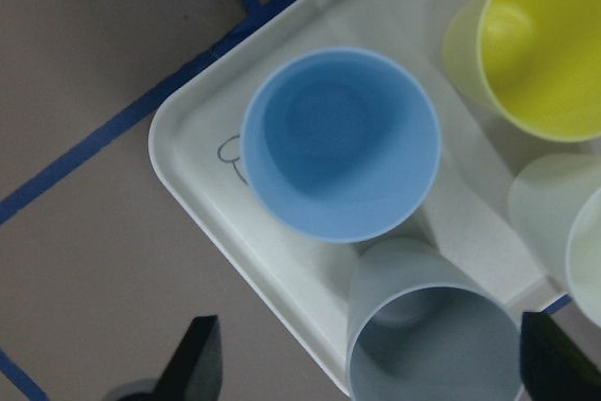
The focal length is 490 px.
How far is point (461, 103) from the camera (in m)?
0.255
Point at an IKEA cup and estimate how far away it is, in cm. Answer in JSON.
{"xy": [572, 223], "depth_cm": 19.8}
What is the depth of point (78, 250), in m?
0.256
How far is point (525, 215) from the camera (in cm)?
23.9
